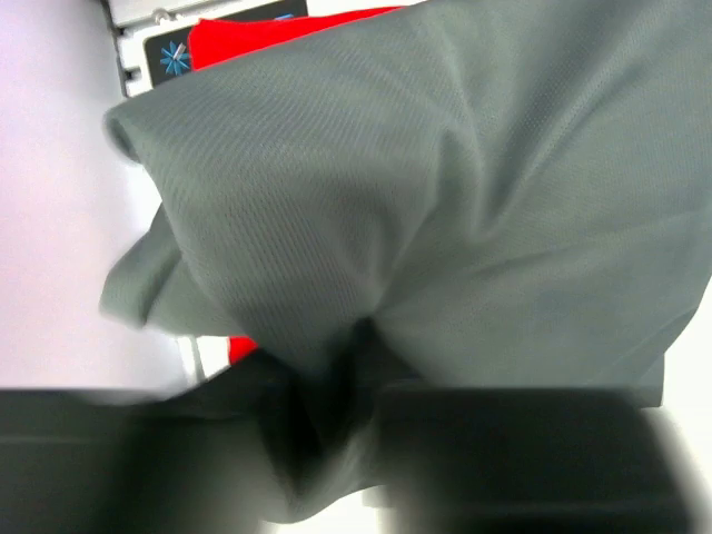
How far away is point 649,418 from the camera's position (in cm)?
3.3

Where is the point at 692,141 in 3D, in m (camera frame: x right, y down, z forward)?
(0.149, -0.056, 0.186)

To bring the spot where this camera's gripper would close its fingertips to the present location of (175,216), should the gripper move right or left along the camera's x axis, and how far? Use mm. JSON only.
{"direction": "left", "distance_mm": 30}

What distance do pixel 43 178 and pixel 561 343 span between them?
293 mm

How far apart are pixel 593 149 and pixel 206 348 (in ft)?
0.88

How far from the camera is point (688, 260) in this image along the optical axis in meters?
0.20

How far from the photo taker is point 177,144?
0.09 m

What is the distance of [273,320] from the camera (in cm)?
9.7

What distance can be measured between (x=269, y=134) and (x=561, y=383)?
0.611 feet

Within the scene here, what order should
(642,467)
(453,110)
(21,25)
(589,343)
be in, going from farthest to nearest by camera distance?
(21,25), (589,343), (453,110), (642,467)

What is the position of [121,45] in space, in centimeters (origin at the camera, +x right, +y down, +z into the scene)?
(-15.8, -15.8, 30.2)

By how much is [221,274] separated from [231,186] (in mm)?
19

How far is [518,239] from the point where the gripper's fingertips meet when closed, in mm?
85

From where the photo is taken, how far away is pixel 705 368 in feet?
0.81

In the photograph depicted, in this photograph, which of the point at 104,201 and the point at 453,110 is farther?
the point at 104,201

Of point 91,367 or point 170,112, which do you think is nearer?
point 170,112

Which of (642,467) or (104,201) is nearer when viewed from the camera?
(642,467)

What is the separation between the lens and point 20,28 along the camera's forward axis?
0.823ft

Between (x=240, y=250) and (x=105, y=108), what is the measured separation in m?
0.28

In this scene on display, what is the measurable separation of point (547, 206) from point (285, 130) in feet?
0.41

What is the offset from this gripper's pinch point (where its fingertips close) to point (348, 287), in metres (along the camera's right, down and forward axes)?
(0.006, -0.013, -0.044)

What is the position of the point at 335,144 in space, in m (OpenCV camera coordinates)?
(-0.003, -0.030, 0.103)

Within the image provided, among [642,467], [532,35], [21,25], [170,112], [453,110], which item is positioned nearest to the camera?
[642,467]

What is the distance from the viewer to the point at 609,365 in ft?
0.71

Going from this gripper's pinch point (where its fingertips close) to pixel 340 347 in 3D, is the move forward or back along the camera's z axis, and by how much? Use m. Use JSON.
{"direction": "back", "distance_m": 0.045}

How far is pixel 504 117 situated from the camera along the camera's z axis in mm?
165

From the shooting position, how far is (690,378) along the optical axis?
0.25 meters
